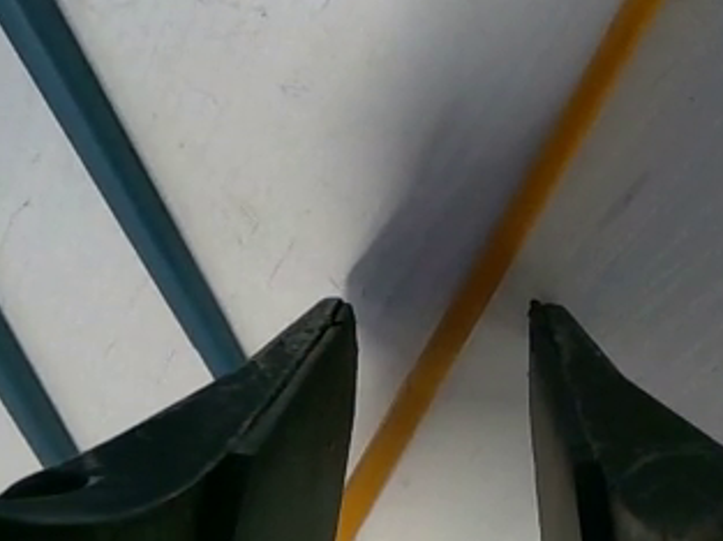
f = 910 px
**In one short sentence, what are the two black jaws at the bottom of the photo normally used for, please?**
They are normally used for gripping and holding objects.

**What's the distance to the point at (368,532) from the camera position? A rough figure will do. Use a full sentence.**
The camera is separated from the point at (368,532) by 198 mm.

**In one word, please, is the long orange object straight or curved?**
Straight

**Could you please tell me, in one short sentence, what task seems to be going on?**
The gripper seems to be getting ready to pick up an orange stick.

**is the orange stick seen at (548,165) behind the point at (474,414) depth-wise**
no

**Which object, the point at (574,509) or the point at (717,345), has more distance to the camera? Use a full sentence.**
Ranking the point at (574,509) and the point at (717,345) by depth, the farther comes out as the point at (717,345).

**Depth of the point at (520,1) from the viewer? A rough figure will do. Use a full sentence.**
The range from the camera to the point at (520,1) is 119 mm.

